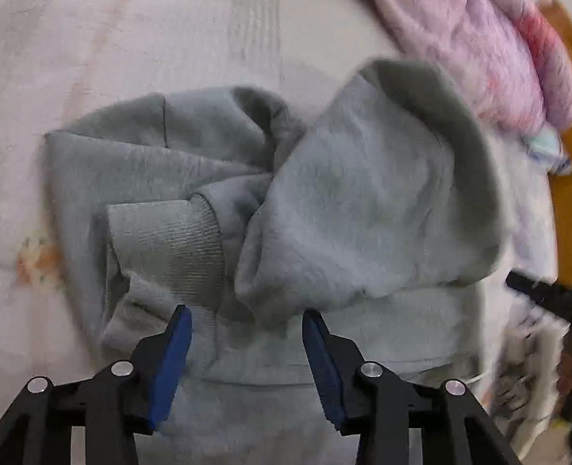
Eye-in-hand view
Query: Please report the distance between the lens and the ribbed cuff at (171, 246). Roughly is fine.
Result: Estimated at 14 cm.
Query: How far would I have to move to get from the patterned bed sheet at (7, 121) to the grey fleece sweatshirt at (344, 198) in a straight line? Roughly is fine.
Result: It's about 22 cm.
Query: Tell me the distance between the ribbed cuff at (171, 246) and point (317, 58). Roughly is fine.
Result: approx 24 cm
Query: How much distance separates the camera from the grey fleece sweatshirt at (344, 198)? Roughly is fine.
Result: About 14 cm from the camera.
